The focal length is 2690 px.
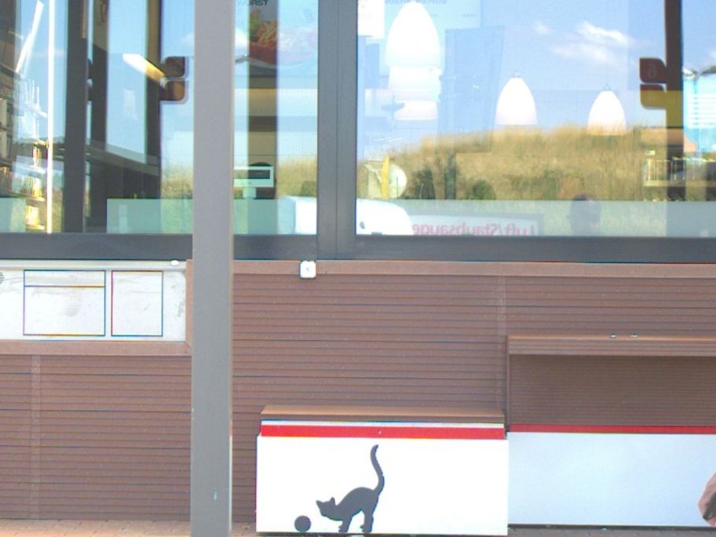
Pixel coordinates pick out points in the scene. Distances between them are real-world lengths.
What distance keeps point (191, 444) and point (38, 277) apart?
951 millimetres

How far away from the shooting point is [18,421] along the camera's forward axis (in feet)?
36.9

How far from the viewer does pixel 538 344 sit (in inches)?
426

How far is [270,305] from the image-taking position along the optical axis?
11.2 meters

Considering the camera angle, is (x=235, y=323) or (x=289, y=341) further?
(x=289, y=341)

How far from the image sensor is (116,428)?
37.1 feet

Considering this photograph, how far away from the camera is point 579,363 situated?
10.8 metres

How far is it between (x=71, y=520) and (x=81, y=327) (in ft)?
2.64

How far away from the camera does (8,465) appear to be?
11.3 m

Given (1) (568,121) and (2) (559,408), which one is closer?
(2) (559,408)

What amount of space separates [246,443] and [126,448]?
0.56 m

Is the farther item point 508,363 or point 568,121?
point 568,121

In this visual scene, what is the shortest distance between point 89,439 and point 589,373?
210 cm

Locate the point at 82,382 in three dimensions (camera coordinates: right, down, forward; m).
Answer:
(-1.16, 0.48, 11.29)

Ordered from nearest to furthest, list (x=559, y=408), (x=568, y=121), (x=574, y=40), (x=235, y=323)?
1. (x=235, y=323)
2. (x=559, y=408)
3. (x=574, y=40)
4. (x=568, y=121)

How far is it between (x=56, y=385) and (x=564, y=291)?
2.16 metres

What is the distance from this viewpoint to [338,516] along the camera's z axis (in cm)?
1075

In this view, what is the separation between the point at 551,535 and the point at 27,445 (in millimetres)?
2220

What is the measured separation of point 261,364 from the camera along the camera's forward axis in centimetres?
1126

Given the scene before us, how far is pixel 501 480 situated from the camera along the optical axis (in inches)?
423

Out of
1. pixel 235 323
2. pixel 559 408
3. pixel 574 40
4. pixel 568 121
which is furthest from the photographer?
pixel 568 121

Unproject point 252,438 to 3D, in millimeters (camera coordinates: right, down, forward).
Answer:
(-386, 616, 9818)

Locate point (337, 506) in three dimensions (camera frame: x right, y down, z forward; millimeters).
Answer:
(-79, 946, 10757)
